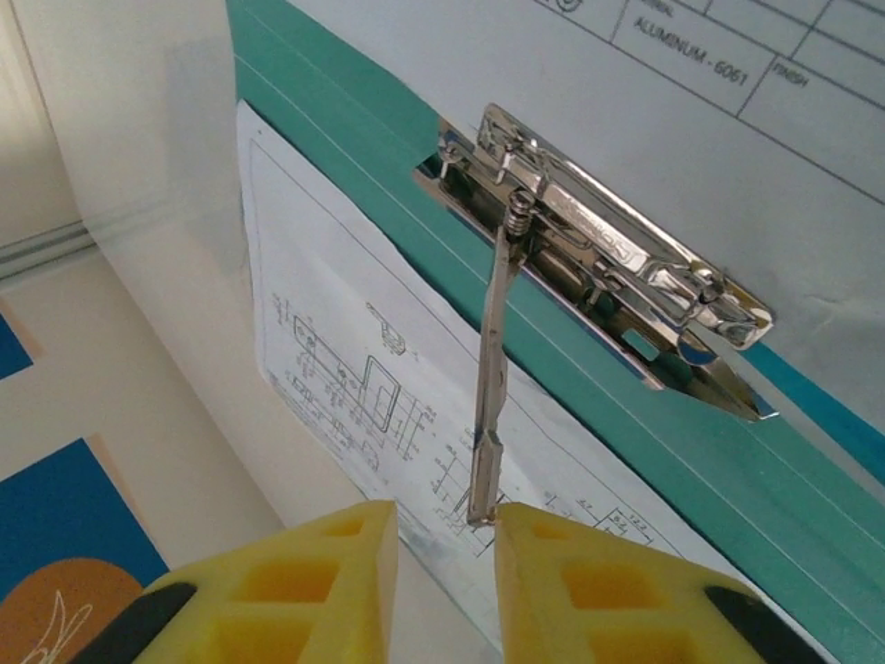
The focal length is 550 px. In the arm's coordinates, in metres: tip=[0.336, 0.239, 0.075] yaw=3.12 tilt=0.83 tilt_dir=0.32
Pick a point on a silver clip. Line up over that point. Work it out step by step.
Silver clip: pixel (595, 249)
Where the gripper would land: (641, 354)
Error right in the picture ≈ -0.017 m
Error up in the picture ≈ 0.021 m
Picture right, in the arm's axes = (cos(yaw), sin(yaw)) = (cos(3.12), sin(3.12)) = (-1.000, 0.022)
Picture up, in the arm's axes = (-sin(yaw), cos(yaw)) = (-0.022, -1.000)
Move = error right × picture right + error up × picture up = -0.017 × (-1.000, 0.022) + 0.021 × (-0.022, -1.000) = (0.017, -0.021) m
Goal = tip + move = (0.336, 0.239) + (0.017, -0.021) = (0.353, 0.218) m
Distance to move = √(0.017² + (-0.021)²) = 0.027 m
Lined up before the move (within 0.02 m)? 0.027 ≥ 0.02, so no
